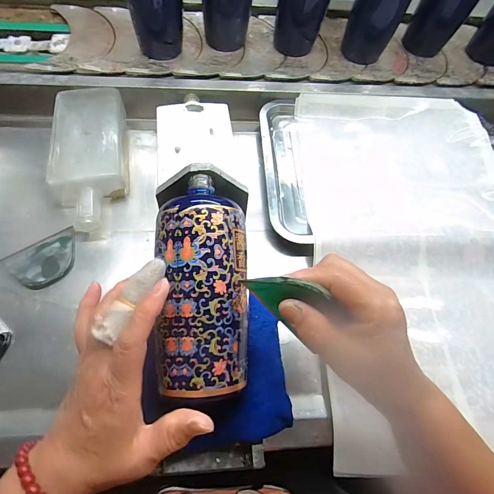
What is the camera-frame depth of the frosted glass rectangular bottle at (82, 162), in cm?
44.0
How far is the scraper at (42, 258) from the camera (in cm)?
38.2
